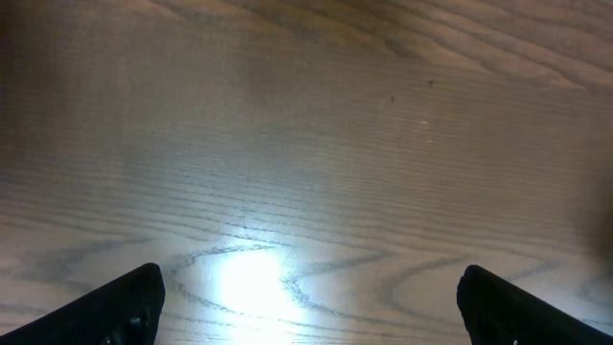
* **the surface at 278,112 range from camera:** 10.3 inches
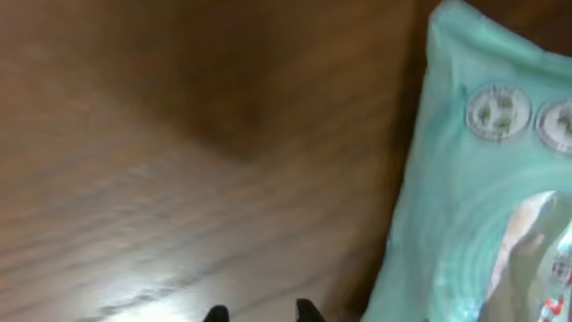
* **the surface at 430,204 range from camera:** 4.4 inches
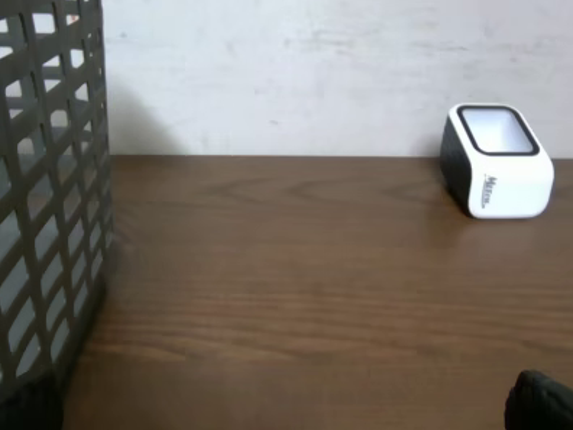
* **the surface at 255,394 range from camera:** 11.6 inches
